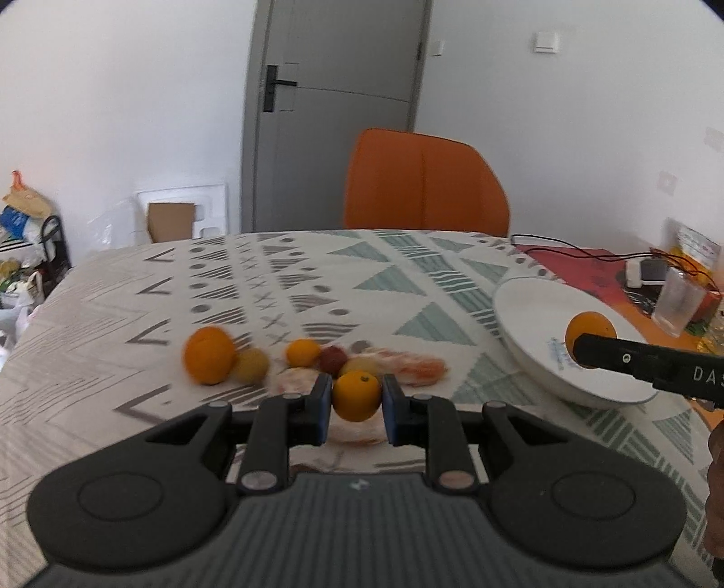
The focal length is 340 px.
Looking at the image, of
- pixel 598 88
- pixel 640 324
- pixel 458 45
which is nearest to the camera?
pixel 640 324

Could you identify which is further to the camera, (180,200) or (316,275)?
(180,200)

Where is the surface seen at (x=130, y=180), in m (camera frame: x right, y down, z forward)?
(-1.088, -0.579, 1.249)

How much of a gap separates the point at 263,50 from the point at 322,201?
0.84 metres

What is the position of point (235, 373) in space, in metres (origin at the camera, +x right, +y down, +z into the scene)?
(-0.087, 0.050, 0.223)

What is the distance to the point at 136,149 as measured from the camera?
1.19m

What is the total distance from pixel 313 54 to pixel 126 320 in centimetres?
154.4

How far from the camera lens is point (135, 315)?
27.0 cm

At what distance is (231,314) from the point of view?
0.29 metres

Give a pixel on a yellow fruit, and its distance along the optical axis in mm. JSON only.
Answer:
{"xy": [250, 367], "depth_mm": 221}

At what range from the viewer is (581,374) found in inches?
10.76

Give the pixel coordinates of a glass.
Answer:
(679, 303)

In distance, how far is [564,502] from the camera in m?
0.05

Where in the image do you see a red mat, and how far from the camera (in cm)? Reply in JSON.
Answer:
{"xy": [575, 267], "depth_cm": 55.8}

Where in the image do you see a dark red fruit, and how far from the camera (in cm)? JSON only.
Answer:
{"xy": [333, 358], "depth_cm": 24.4}

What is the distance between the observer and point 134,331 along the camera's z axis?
0.25 metres

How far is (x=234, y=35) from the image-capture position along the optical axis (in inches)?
42.34

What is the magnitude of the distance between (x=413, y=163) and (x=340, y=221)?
1.02 m

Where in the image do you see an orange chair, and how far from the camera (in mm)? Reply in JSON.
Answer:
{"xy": [425, 180], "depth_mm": 808}

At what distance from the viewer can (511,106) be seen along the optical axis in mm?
1007

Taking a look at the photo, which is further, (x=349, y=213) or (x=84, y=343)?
(x=349, y=213)

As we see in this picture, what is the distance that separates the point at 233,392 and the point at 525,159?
118.1 cm
